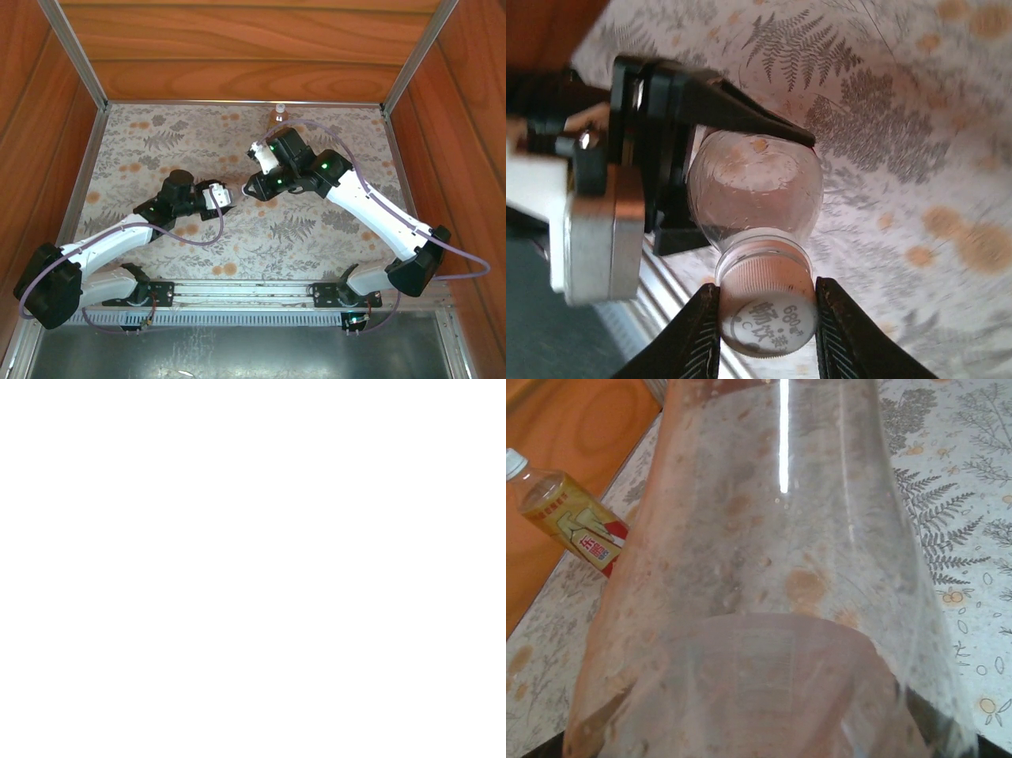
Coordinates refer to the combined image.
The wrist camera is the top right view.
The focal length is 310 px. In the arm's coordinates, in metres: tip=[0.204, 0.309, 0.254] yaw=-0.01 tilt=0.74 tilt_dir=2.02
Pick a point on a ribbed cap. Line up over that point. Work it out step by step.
Ribbed cap: at (771, 326)
Going straight down, the gripper lands at: (766, 294)
Gap right in the image: about 0.007 m
Gap up in the image: about -0.006 m
Image right, in the arm's axes = (cos(yaw), sin(yaw)) = (cos(-0.01), sin(-0.01)) = (1.000, -0.010)
Image up, in the arm's axes = (-sin(yaw), cos(yaw)) = (0.010, 1.000)
Move = gap right * image right + gap up * image up = 0.007 * (1.000, -0.010) + (-0.006) * (0.010, 1.000) = (0.007, -0.006) m
Goal = tip + move = (0.204, 0.309) + (0.007, -0.006) = (0.211, 0.303) m
Length of the move = sqrt(0.007^2 + (-0.006)^2) = 0.009 m
Lined up before the move (within 0.02 m)? 0.009 < 0.02, so yes
